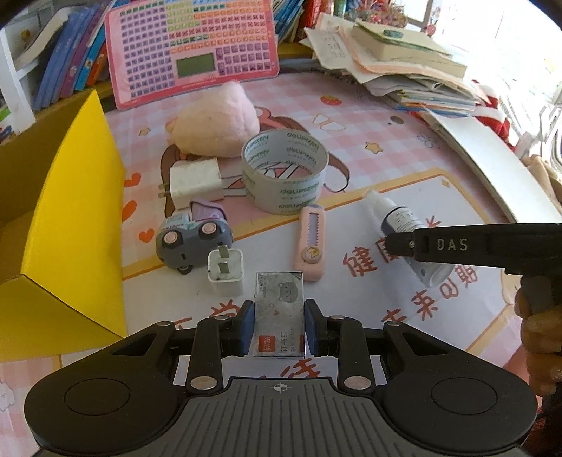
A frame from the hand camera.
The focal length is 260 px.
> Now determine: the point at (305, 276) or the point at (401, 363), which is farther from the camera?
the point at (305, 276)
> Find the distance between the point at (115, 66) and the camera. A rough figure will do.
315 mm
> The point at (346, 347) and the point at (182, 87): distance? A rough figure will do.
485 mm
> How far does the point at (305, 276) sit from the point at (474, 266)? A rough figure will do.
193 mm
